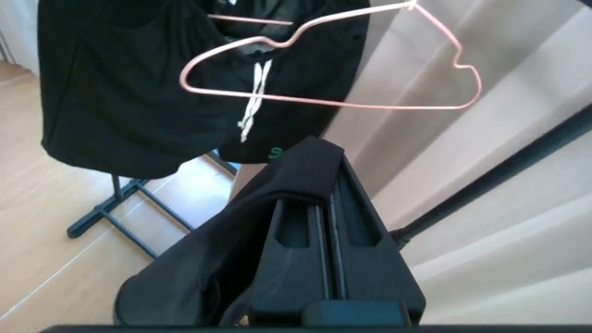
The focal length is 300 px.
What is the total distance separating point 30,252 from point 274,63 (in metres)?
1.069

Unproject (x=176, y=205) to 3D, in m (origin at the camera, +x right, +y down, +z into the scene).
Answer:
(-0.478, 0.149, 1.197)

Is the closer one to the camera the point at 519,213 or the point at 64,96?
the point at 64,96

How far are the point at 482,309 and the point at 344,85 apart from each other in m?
0.765

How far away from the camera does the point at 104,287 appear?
3.201ft

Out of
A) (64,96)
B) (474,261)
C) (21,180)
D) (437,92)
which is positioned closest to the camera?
(64,96)

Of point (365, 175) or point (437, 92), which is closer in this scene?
point (437, 92)

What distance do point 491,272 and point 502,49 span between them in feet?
1.853

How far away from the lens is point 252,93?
1.502 feet

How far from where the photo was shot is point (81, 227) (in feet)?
3.423

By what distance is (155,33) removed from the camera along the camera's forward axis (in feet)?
1.182

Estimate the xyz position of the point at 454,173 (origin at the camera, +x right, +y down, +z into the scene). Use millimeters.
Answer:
(341, 10, 634)

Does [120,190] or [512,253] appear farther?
[120,190]

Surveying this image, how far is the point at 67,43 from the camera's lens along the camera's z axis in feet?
1.103

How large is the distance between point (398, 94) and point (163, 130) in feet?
1.505

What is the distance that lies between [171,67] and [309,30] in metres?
0.209

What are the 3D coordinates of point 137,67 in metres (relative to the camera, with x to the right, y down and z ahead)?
(-0.215, -0.139, 0.402)

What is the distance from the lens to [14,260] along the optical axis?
939 millimetres

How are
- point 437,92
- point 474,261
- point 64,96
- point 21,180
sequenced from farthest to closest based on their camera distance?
point 21,180
point 474,261
point 437,92
point 64,96

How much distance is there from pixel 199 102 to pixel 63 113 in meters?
0.194

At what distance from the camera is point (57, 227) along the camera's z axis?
103.0 cm

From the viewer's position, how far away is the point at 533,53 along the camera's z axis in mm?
429

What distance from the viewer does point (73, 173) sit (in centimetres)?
115.7
